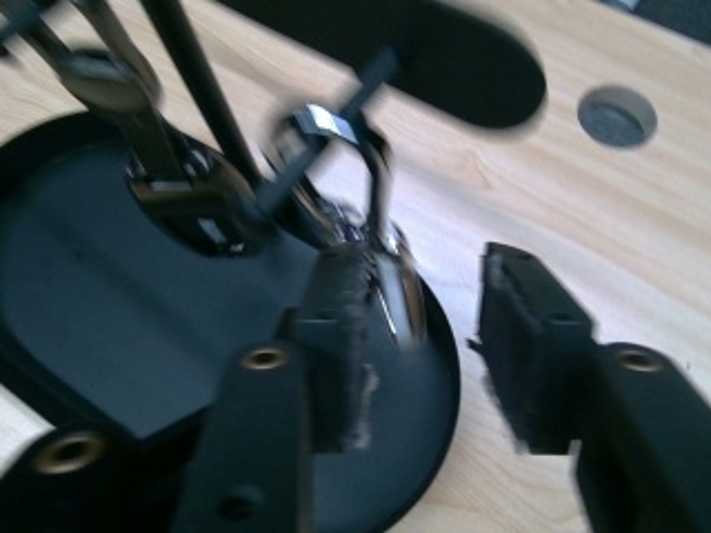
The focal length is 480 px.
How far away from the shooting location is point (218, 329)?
264mm

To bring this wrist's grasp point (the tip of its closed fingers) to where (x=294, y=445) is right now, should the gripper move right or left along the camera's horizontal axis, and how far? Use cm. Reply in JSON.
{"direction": "left", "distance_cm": 2.2}

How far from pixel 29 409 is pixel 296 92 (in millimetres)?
235

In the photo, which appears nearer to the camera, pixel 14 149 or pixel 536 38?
pixel 14 149

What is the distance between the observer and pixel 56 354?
267 mm

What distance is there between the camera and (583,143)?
292 millimetres

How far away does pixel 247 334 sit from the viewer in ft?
0.858

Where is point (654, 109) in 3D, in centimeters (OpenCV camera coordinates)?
(19.3, -10.1, 29.8)

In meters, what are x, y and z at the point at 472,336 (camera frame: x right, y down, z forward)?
(0.063, 0.037, 0.255)

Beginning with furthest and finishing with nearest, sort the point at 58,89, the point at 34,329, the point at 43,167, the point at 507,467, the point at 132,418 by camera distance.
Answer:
1. the point at 58,89
2. the point at 43,167
3. the point at 34,329
4. the point at 132,418
5. the point at 507,467

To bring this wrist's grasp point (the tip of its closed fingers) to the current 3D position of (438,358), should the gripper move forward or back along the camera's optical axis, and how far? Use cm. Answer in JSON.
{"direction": "forward", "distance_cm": 13.6}

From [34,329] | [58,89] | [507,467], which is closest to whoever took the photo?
[507,467]

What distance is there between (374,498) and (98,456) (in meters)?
0.194

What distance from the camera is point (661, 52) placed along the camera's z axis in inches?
12.33

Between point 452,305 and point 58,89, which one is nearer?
point 452,305

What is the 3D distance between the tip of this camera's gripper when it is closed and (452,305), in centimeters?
15.6

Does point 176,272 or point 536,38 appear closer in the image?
point 176,272

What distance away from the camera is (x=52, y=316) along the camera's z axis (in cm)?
27.5

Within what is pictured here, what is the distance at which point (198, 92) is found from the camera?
181 mm

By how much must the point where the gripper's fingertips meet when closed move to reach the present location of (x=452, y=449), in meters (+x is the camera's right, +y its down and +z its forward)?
(0.032, 0.084, 0.124)

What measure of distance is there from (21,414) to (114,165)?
148 mm

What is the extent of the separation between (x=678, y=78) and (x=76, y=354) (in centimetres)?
40.3

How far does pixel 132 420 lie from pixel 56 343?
63 mm

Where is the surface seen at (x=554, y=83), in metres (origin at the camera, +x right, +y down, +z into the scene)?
(0.131, -0.121, 0.310)

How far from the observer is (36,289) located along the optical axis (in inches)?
11.06

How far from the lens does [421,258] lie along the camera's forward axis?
0.897 feet

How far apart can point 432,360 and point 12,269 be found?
0.799 feet
